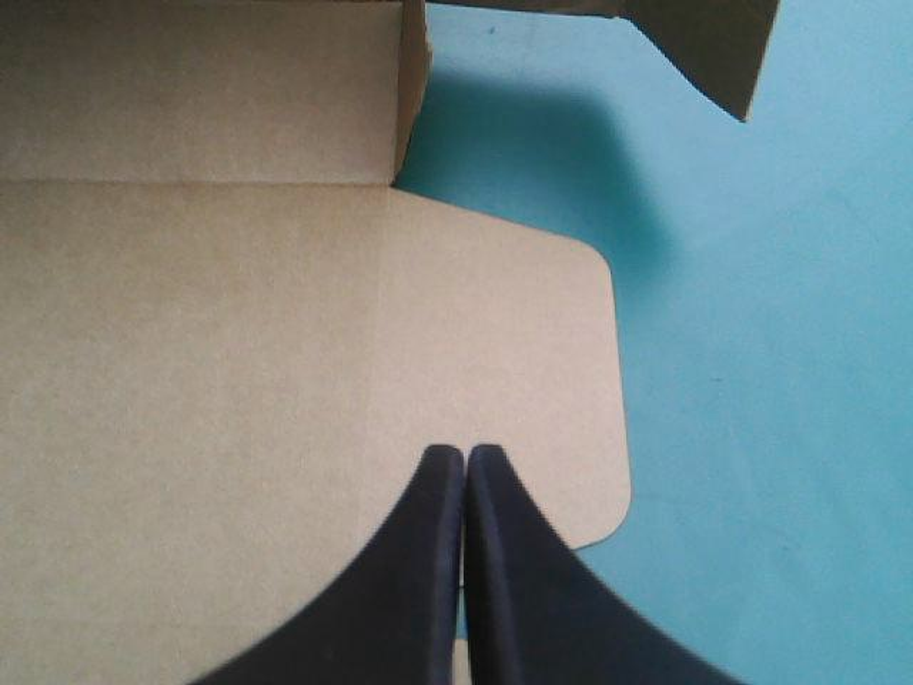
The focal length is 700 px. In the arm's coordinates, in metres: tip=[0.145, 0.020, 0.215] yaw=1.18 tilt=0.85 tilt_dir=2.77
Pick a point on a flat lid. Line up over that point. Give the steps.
Flat lid: at (216, 358)
Spot straight below the gripper: (462, 589)
Gap right in the image ≈ -0.100 m
Gap up in the image ≈ 0.084 m
Image right, in the arm's axes = (cos(yaw), sin(yaw)) = (cos(1.18), sin(1.18)) = (0.381, 0.925)
Image up, in the arm's axes = (-sin(yaw), cos(yaw)) = (-0.925, 0.381)
Move = gap right × image right + gap up × image up = -0.100 × (0.381, 0.925) + 0.084 × (-0.925, 0.381) = (-0.116, -0.060) m
Target = tip + move = (0.145, 0.020) + (-0.116, -0.060) = (0.029, -0.040) m
Distance to move = √((-0.116)² + (-0.060)²) = 0.131 m
Lined up to begin with (within 0.02 m)? 0.131 ≥ 0.02, so no
